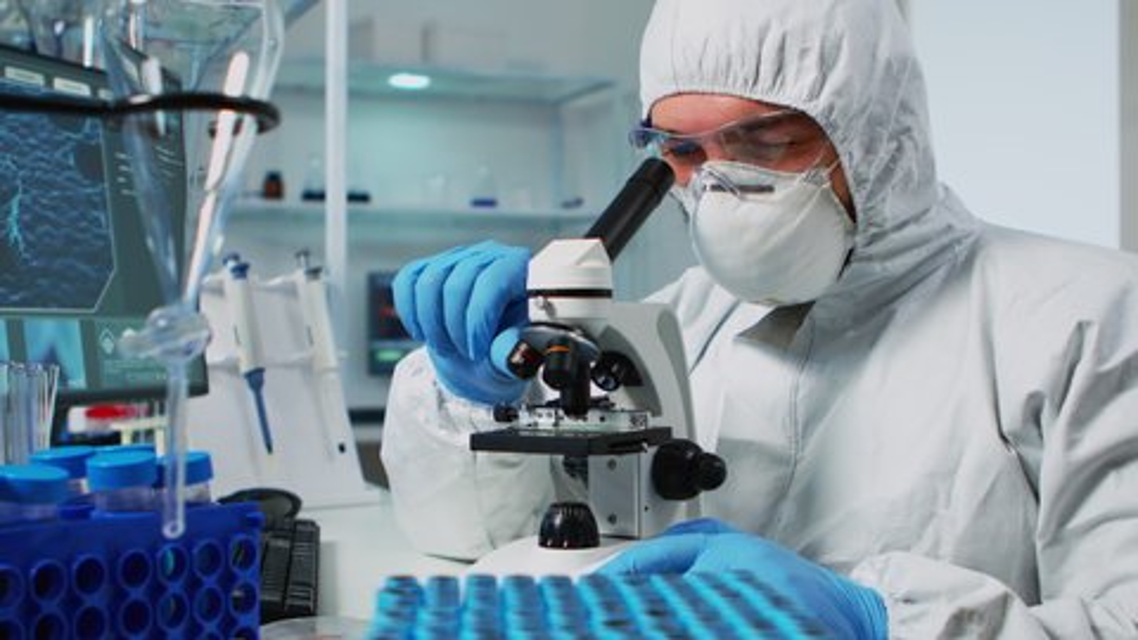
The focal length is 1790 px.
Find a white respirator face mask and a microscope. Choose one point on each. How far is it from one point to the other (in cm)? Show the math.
White respirator face mask: at (766, 231), depth ≈ 147.5 cm
Microscope: at (603, 401), depth ≈ 135.1 cm
Difference in the image plane ≈ 19.2 cm
Depth difference = 147.5 - 135.1 = 12.4 cm
Straight-line distance = sqrt(difference in the image plane^2 + depth difference^2) = sqrt(19.2^2 + 12.4^2) = 22.9 cm
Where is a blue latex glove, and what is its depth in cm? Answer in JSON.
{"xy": [468, 316], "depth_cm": 143.6}
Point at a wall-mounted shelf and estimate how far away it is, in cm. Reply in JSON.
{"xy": [416, 214], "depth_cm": 387.9}
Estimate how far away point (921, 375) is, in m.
1.481
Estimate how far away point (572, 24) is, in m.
4.207
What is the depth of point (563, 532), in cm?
123.8
